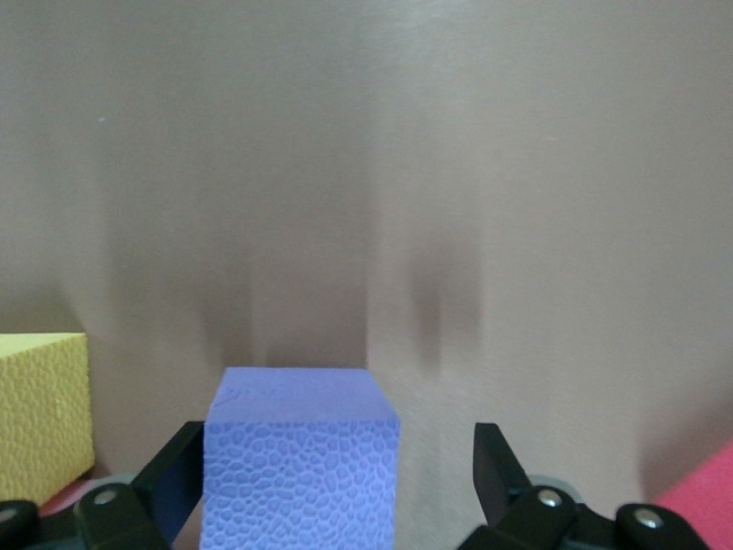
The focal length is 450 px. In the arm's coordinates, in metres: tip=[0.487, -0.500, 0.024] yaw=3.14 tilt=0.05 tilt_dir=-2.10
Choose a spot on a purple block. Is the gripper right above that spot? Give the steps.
Purple block: at (301, 457)
Spot straight below the gripper: (342, 447)
Gap right in the picture ≈ -0.009 m
Gap up in the picture ≈ 0.014 m (as if seen from straight overhead; perspective puts the point's pixel below the landing spot)
Picture right, in the arm's axes = (cos(yaw), sin(yaw)) = (cos(3.14), sin(3.14)) = (-1.000, 0.002)
Picture up, in the arm's axes = (-sin(yaw), cos(yaw)) = (-0.002, -1.000)
Move = gap right × picture right + gap up × picture up = -0.009 × (-1.000, 0.002) + 0.014 × (-0.002, -1.000) = (0.009, -0.014) m
Target = tip + move = (0.487, -0.500) + (0.009, -0.014) = (0.496, -0.514) m
Distance to move = √(0.009² + (-0.014)²) = 0.017 m
Lined up (within 0.02 m)? 0.017 < 0.02, so yes
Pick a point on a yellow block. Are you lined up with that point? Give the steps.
Yellow block: at (40, 414)
Spot straight below the gripper: (342, 447)
Gap right in the picture ≈ -0.113 m
Gap up in the picture ≈ 0.014 m
Picture right, in the arm's axes = (cos(yaw), sin(yaw)) = (cos(3.14), sin(3.14)) = (-1.000, 0.002)
Picture up, in the arm's axes = (-sin(yaw), cos(yaw)) = (-0.002, -1.000)
Move = gap right × picture right + gap up × picture up = -0.113 × (-1.000, 0.002) + 0.014 × (-0.002, -1.000) = (0.113, -0.014) m
Target = tip + move = (0.487, -0.500) + (0.113, -0.014) = (0.600, -0.514) m
Distance to move = √(0.113² + (-0.014)²) = 0.114 m
Lined up (within 0.02 m)? 0.114 ≥ 0.02, so no
